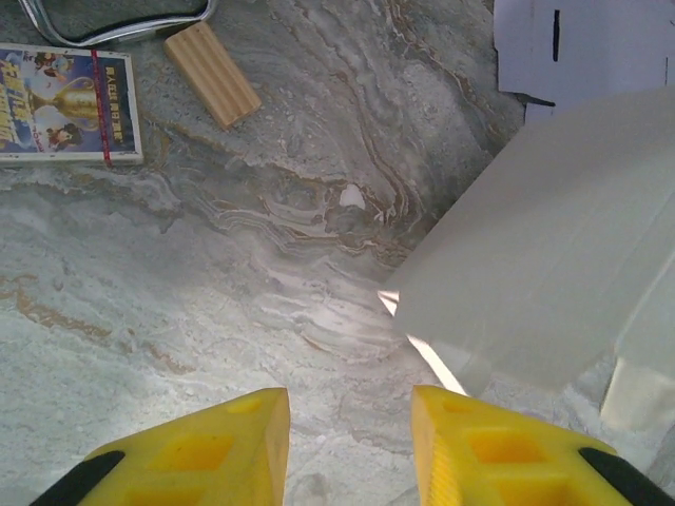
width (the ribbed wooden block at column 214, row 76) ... 1.2 inches.
